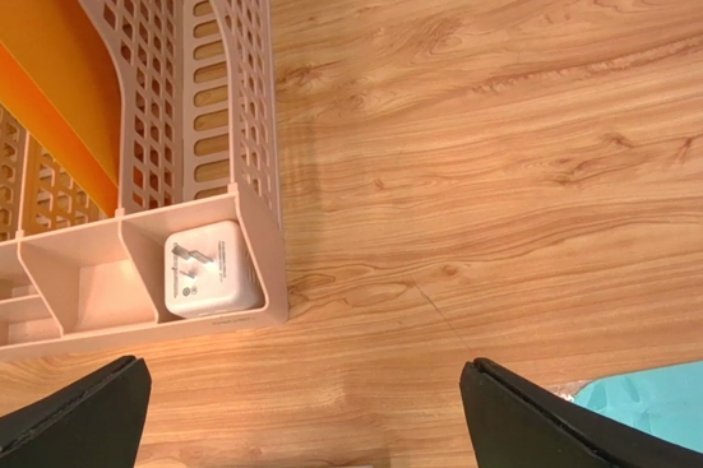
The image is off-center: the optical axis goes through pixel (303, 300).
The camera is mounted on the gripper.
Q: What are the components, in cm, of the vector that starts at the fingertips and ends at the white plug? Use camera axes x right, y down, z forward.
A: (-5.7, -2.7, 20.2)
